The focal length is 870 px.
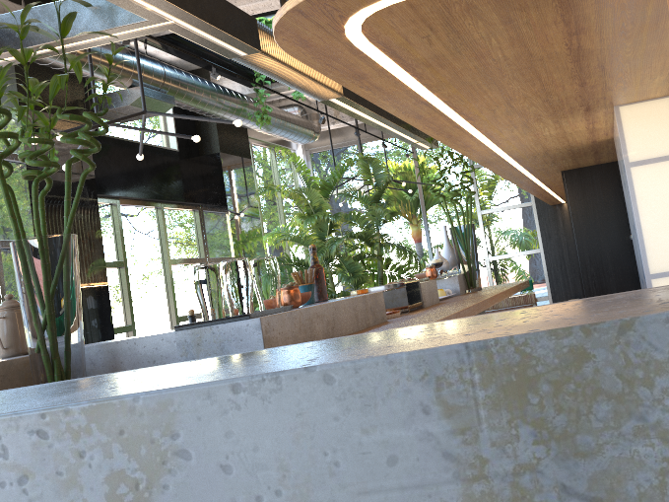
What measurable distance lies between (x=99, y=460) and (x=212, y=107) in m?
9.89

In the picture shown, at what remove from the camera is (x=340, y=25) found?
8.54 feet

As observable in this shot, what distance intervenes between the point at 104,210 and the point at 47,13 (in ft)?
22.1

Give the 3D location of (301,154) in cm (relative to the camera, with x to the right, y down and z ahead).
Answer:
(-57, -173, 1575)

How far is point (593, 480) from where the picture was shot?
60cm

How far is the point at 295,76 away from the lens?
4.33m

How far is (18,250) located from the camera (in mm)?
2944

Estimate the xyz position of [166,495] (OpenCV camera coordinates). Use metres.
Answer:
(-0.12, 0.18, 0.70)

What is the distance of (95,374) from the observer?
3156 millimetres

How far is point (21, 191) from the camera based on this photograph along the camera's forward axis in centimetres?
806

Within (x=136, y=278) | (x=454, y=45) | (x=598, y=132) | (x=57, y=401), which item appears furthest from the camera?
(x=136, y=278)

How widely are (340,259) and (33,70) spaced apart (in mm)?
4752

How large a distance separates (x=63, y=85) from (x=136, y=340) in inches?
34.7

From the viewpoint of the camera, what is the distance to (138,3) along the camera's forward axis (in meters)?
3.03

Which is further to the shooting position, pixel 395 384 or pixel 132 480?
pixel 132 480

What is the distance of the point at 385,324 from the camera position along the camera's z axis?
407 centimetres

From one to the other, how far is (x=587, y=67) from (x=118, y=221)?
285 inches

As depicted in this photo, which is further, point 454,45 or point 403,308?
point 403,308

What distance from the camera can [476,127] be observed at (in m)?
4.93

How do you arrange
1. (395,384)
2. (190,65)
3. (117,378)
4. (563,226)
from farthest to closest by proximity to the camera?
(563,226)
(190,65)
(117,378)
(395,384)

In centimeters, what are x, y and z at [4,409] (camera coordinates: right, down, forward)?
(-27, 13, 78)

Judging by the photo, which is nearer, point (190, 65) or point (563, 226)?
point (190, 65)

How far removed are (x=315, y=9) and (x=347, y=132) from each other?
13315 millimetres
